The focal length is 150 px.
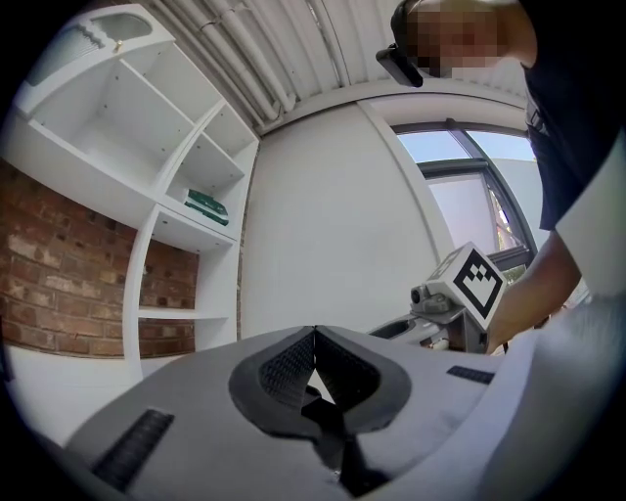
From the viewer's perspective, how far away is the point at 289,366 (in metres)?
0.071

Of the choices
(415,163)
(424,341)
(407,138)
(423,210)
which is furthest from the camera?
(407,138)

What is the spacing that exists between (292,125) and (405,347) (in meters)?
1.912

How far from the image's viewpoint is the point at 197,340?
43.5 centimetres

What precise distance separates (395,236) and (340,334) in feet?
2.282

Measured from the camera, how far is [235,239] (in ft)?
1.649

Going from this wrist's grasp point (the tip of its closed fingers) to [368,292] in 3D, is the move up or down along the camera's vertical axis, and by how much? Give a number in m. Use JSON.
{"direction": "down", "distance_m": 0.137}

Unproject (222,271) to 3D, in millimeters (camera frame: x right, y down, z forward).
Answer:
(-329, 77, 477)

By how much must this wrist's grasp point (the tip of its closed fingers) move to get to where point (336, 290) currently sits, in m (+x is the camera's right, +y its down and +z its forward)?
(0.100, 0.138, 0.574)

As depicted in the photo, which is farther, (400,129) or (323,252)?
(400,129)

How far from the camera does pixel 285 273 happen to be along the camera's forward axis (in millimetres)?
802

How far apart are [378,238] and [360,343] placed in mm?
688

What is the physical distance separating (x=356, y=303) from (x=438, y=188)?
123.4 centimetres

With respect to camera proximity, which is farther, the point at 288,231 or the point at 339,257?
the point at 288,231

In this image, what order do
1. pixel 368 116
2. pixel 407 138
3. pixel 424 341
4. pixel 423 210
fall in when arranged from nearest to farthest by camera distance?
pixel 424 341, pixel 423 210, pixel 368 116, pixel 407 138

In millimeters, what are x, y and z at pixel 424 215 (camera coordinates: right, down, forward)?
(542, -169, 615)

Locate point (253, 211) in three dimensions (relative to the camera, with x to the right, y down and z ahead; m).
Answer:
(-0.457, -0.290, 1.050)

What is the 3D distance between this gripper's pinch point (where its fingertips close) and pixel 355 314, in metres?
0.591

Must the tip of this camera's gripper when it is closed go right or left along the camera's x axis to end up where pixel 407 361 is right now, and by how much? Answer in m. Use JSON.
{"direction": "right", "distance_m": 0.035}

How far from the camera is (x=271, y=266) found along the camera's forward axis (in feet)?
2.778

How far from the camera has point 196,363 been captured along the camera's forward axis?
4.5 centimetres

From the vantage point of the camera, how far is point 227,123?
584 mm

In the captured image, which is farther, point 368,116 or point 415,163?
point 368,116

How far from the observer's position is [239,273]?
2.893 feet

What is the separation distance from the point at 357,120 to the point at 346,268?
1286 millimetres

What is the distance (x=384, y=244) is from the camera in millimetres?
670

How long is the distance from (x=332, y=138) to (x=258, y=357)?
1.385m
